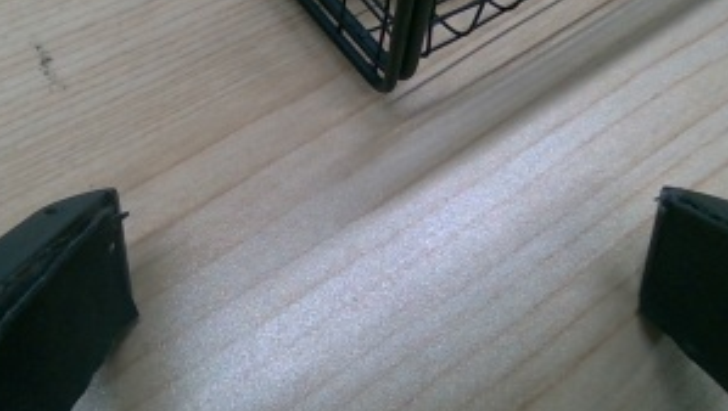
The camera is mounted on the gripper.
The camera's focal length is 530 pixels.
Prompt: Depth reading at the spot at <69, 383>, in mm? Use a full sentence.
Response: Measured from the camera, the spot at <69, 383> is 68 millimetres away.

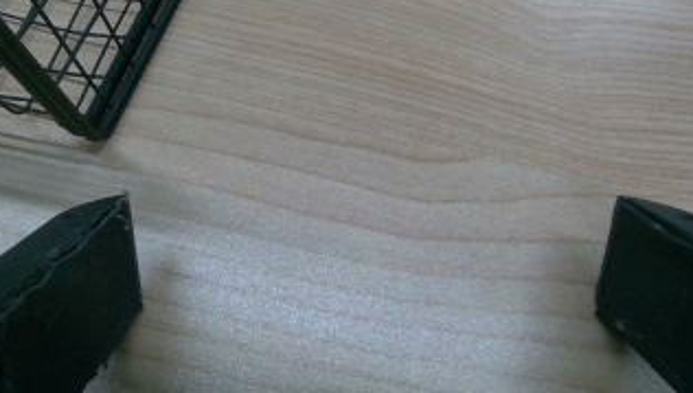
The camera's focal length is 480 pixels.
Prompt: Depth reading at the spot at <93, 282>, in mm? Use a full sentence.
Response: Measured from the camera, the spot at <93, 282> is 69 millimetres away.

